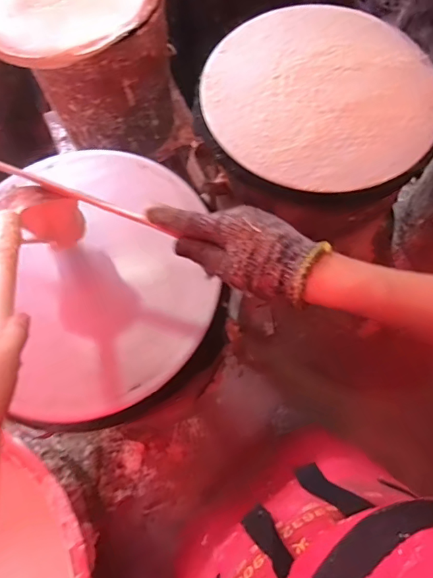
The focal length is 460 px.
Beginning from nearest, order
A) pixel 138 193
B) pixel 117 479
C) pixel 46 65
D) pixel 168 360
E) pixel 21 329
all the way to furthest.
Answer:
pixel 21 329, pixel 168 360, pixel 138 193, pixel 46 65, pixel 117 479

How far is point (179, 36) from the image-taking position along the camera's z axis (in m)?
1.198

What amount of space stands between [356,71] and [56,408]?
653mm

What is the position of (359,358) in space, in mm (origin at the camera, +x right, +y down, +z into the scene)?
(427, 202, 1403)

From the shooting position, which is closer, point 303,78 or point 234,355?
point 303,78

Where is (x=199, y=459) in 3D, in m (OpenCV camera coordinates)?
(-0.046, 0.466, 1.336)

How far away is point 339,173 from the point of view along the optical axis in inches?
25.63

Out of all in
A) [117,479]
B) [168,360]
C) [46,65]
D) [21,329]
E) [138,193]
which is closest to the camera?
[21,329]

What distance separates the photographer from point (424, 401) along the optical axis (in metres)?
1.372

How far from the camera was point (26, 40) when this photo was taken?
708 millimetres

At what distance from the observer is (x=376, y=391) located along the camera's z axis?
1407 mm

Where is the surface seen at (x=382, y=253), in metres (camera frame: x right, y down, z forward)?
(0.443, -0.098, 1.226)

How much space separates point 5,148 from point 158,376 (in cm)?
119.4

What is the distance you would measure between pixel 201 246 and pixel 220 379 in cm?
101.4

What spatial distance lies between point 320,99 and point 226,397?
36.01 inches

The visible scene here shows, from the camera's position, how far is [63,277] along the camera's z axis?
24.22 inches

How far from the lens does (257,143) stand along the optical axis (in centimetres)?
68.0

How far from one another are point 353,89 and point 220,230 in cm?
45.5

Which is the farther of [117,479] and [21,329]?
[117,479]

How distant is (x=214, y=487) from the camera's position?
1.331 meters

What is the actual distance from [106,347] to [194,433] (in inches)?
32.63

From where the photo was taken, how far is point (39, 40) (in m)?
0.710

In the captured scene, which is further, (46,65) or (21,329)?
(46,65)
